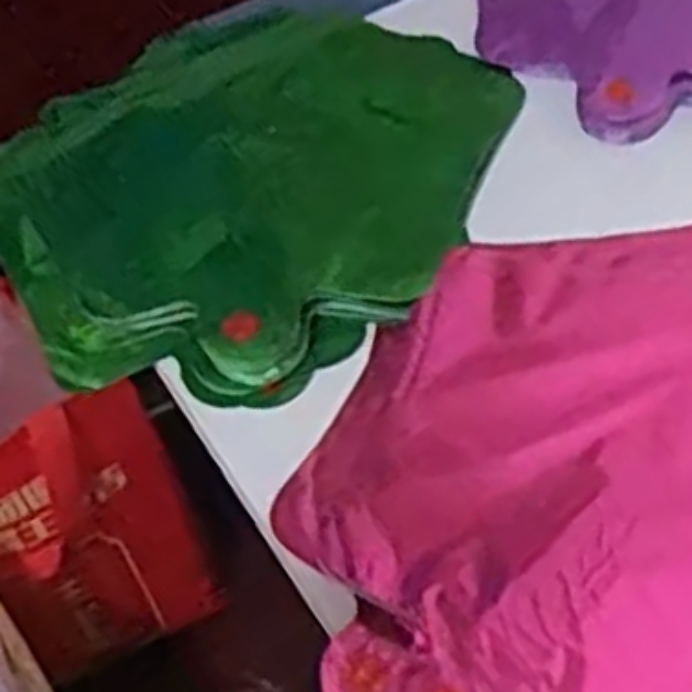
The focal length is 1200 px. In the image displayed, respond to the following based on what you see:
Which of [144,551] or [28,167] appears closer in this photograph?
[28,167]

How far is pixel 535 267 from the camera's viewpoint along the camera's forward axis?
1.757 feet

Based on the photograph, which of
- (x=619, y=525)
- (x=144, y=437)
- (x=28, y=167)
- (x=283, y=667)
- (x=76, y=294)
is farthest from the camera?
(x=283, y=667)

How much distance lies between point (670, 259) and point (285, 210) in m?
0.179

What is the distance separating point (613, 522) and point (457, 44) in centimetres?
31.3

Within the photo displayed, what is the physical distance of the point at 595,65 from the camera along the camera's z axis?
63.3 cm

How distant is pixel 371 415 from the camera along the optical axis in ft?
1.648

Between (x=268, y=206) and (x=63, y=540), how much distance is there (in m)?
0.590

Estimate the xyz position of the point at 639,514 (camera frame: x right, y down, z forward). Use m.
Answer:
(0.109, 0.063, 0.449)

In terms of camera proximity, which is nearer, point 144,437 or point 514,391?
point 514,391

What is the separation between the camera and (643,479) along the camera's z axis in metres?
0.461

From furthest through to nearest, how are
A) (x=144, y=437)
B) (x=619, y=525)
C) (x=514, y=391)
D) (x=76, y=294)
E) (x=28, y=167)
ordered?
(x=144, y=437) > (x=28, y=167) > (x=76, y=294) > (x=514, y=391) > (x=619, y=525)

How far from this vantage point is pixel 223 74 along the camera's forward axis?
64.7cm

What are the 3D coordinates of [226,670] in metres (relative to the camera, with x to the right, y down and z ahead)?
(-0.121, 0.329, 1.232)

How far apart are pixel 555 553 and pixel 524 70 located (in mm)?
290

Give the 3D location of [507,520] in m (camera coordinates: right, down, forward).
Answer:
(0.060, 0.065, 0.453)

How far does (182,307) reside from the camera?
0.548 m

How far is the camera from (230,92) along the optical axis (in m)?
0.622

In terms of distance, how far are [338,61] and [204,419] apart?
9.19 inches

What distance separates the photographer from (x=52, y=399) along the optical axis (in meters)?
0.966

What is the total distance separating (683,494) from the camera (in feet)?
1.494

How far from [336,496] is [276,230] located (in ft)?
0.477
